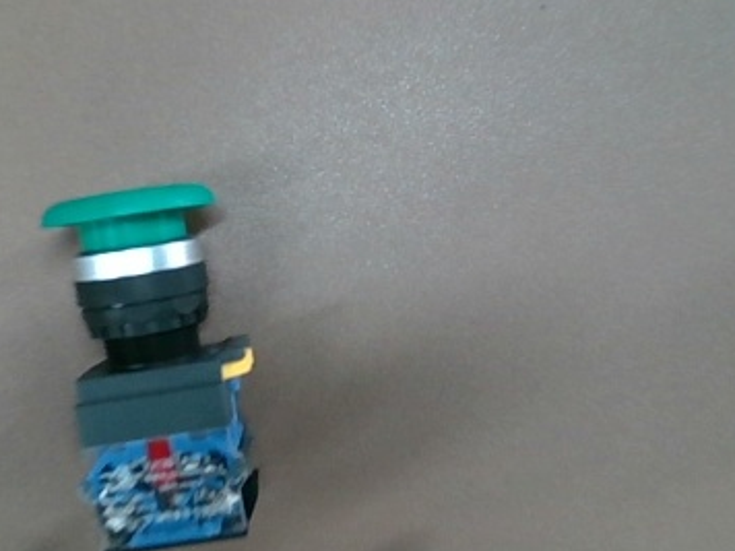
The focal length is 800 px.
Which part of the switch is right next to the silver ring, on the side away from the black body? The green mushroom-shaped head
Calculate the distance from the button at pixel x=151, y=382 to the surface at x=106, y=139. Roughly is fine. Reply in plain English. About 6 centimetres, straight-line.
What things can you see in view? I can see just one push-button switch on a plain surface.
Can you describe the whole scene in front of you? A push-button switch with a wide green mushroom-shaped head lies on its side on a plain brownish-grey surface. It has a silver ring, a black body with a small yellow tab, and a blue base with metal and red parts. The rest of the surface is mostly empty, with a soft patch of glare.
